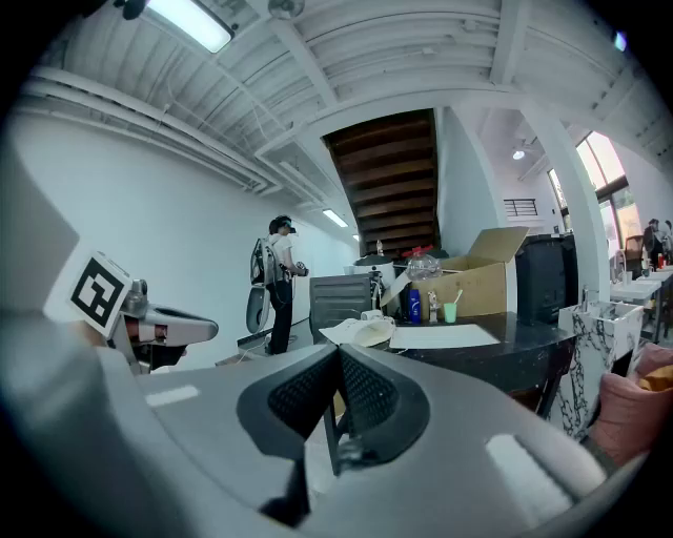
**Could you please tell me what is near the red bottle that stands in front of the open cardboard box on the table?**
The bottle there is blue, not red; a light green cup is near it.

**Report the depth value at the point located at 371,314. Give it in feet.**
3

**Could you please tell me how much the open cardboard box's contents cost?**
I'm sorry, but the photo can't show what the box's contents cost.

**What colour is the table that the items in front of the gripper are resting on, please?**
Black or very dark.

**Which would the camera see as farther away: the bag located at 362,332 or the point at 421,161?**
point at 421,161

